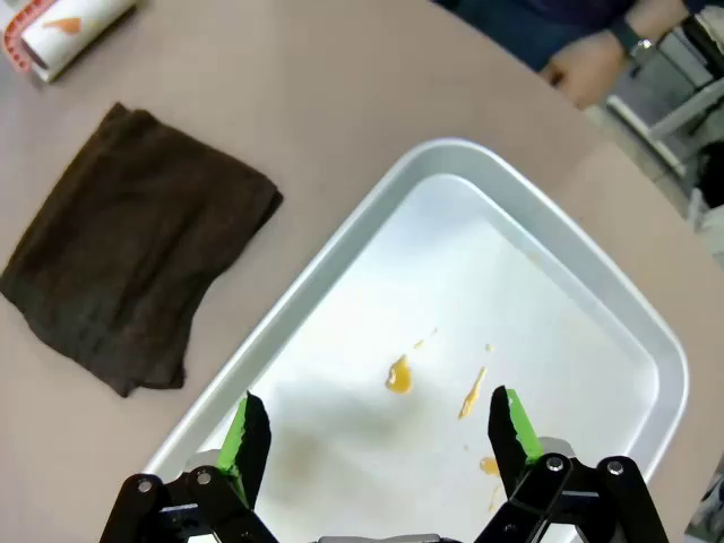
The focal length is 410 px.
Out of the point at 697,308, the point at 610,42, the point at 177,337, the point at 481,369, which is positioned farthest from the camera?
the point at 610,42

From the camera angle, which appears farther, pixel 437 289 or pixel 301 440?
pixel 437 289

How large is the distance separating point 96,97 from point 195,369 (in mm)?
226

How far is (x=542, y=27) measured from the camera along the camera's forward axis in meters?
0.365

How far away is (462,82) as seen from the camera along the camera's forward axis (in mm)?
299

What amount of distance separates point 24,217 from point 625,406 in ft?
1.593

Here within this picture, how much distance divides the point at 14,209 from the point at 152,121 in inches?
5.27

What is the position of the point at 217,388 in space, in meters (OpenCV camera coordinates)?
(-0.078, 0.059, 0.209)

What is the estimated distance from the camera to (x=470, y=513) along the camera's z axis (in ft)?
0.791

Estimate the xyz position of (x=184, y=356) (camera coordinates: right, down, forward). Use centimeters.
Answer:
(-10.9, 4.7, 23.5)

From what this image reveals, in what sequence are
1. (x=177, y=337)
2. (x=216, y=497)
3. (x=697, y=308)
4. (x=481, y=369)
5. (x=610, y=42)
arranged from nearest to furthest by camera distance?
1. (x=216, y=497)
2. (x=177, y=337)
3. (x=481, y=369)
4. (x=697, y=308)
5. (x=610, y=42)

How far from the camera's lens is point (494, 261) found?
0.273 meters

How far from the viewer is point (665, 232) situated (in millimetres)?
308

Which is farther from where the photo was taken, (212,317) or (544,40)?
(544,40)

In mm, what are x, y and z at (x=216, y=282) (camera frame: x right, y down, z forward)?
(-90, 1, 246)

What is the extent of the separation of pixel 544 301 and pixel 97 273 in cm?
30.0

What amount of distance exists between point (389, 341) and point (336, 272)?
54 millimetres

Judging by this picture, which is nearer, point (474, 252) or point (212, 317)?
point (212, 317)

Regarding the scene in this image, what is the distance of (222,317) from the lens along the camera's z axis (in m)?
0.243

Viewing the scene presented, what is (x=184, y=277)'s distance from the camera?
232 mm

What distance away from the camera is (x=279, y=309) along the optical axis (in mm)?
221

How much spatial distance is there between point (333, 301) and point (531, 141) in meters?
0.202

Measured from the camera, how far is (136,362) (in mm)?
219
